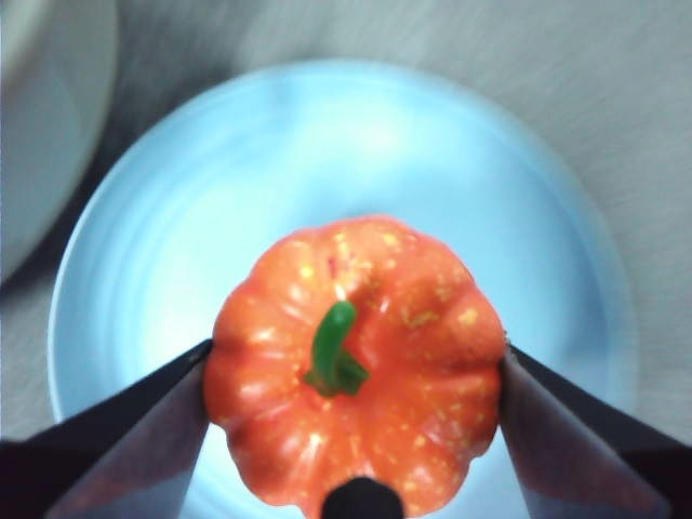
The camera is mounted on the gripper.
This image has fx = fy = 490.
Question: Check whether the surface at <374, 89> lies at a greater depth than the surface at <205, 391>.
Answer: yes

Question: The surface at <469, 198> — depth?
Answer: Looks like 20.8 cm.

Question: If I'm looking through this camera, how far away is the surface at <343, 400>?
Answer: That's 10.5 cm.

